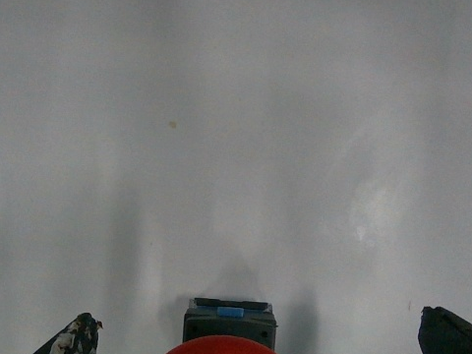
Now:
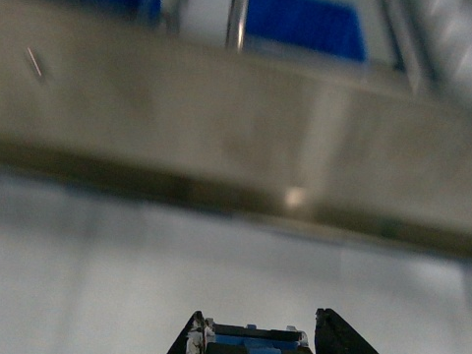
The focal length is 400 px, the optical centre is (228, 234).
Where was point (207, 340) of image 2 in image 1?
on the gripper
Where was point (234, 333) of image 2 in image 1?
on the gripper
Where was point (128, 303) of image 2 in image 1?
[66, 82]
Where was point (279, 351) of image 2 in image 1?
on the gripper
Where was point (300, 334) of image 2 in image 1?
on the gripper
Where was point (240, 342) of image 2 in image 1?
on the gripper
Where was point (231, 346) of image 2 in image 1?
on the gripper
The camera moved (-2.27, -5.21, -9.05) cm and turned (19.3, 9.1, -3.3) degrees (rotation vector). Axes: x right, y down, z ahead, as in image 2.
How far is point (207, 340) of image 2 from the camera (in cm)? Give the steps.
Match in image 1: it moves with the camera, so can't triangulate
Depth by eye ≈ 12.7 cm
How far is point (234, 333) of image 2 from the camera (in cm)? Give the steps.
Match in image 1: it moves with the camera, so can't triangulate
Depth by eye ≈ 9.3 cm
